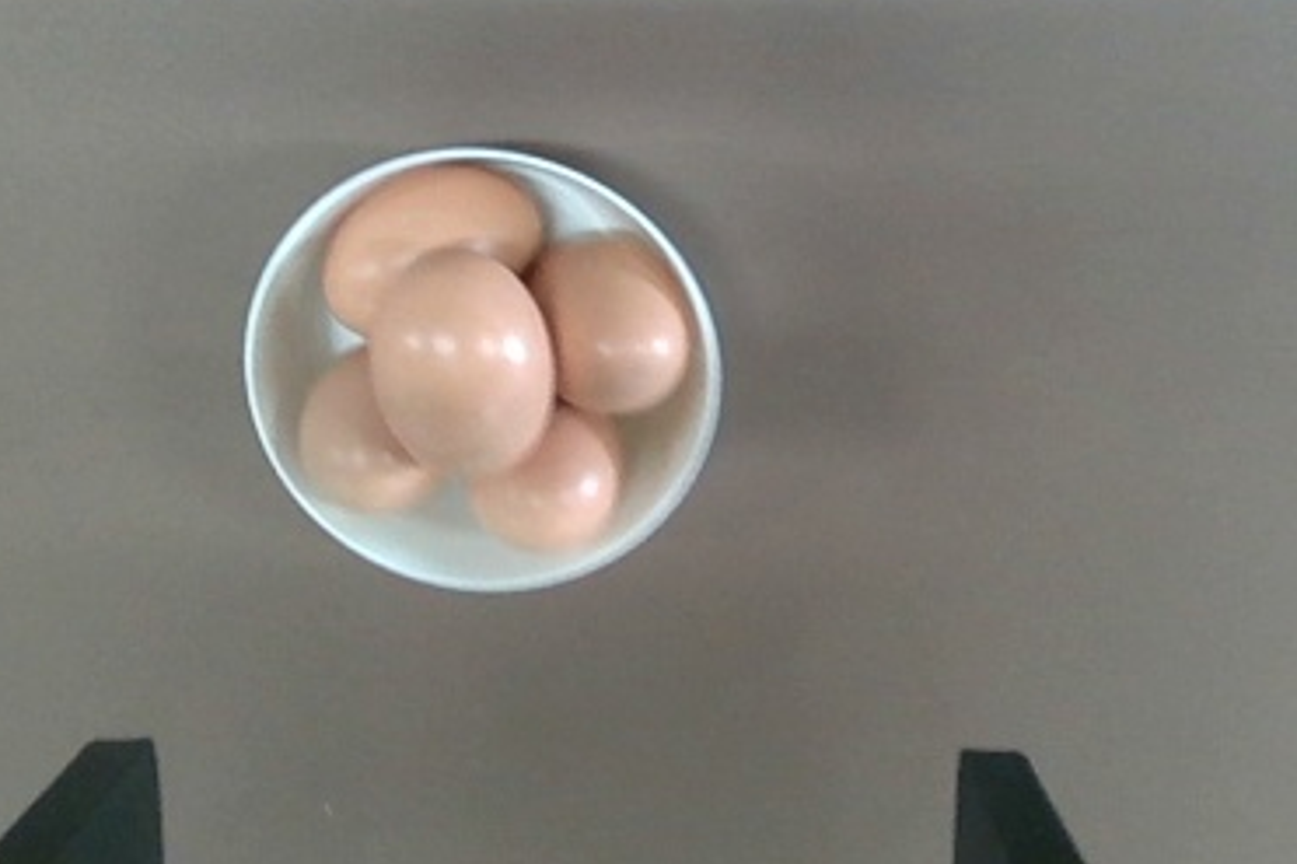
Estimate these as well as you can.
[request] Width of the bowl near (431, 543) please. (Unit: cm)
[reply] Around 12.1 cm, I'd say.
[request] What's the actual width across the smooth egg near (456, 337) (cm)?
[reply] Looks like 4.2 cm.
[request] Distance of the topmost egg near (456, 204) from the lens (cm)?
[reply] Estimated at 33.9 cm.
